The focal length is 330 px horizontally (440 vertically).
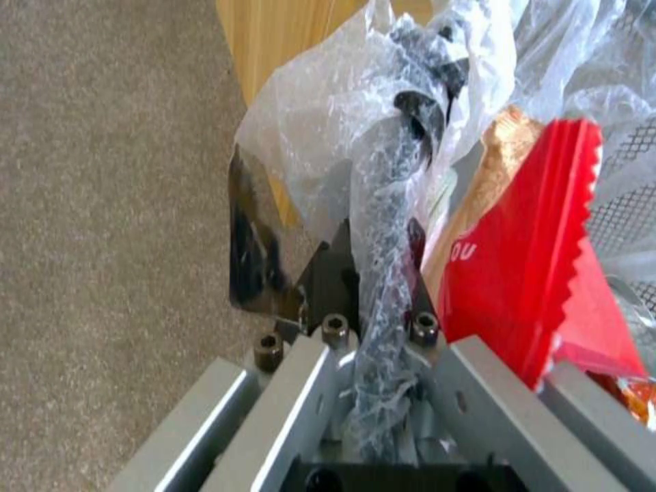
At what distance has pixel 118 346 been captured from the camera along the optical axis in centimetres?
31.7

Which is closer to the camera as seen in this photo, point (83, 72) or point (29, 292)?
point (29, 292)

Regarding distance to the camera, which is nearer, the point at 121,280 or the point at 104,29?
the point at 121,280

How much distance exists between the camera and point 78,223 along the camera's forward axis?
1.131 ft

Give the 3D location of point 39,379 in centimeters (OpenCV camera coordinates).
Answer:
(-25.6, 8.7, 29.1)

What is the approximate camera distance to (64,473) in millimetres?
274

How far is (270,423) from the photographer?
0.068 metres

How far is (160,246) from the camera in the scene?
14.13 inches

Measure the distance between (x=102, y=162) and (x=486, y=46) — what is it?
0.405 metres

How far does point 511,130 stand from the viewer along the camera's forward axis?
12.4 centimetres

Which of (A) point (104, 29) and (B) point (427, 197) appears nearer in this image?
(B) point (427, 197)

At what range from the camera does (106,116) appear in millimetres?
395

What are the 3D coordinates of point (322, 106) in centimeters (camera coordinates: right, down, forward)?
(-0.2, -3.7, 11.7)

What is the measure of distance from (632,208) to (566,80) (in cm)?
7.8

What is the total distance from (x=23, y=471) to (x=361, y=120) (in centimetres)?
34.7

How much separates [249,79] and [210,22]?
0.456ft

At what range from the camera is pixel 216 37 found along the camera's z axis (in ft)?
1.583
